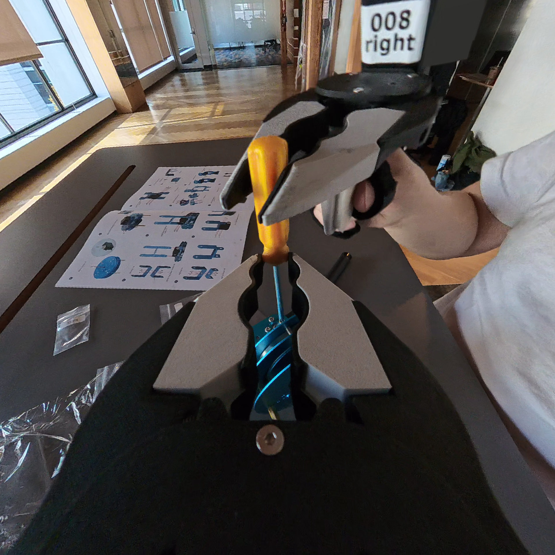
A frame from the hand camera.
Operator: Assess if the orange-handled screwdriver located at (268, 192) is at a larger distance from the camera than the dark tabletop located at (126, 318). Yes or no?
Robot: No.
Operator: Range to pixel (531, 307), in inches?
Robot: 8.9 inches.
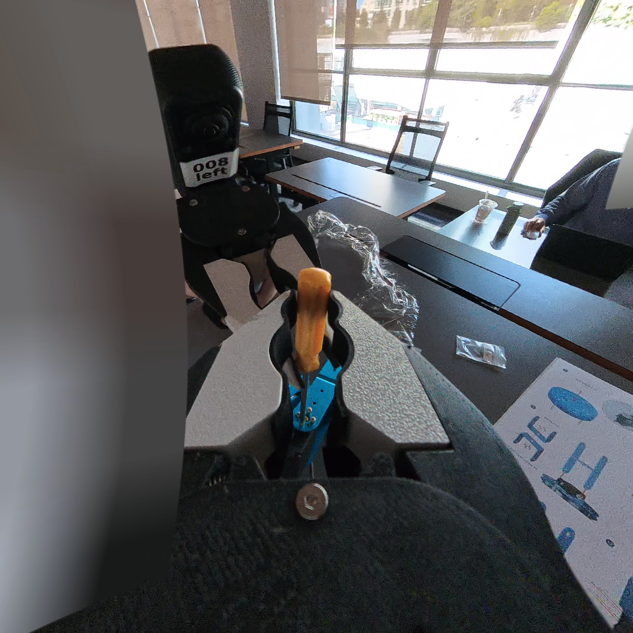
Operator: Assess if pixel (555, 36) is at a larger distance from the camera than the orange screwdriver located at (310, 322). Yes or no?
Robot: Yes.
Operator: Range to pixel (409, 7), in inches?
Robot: 108.5 inches.
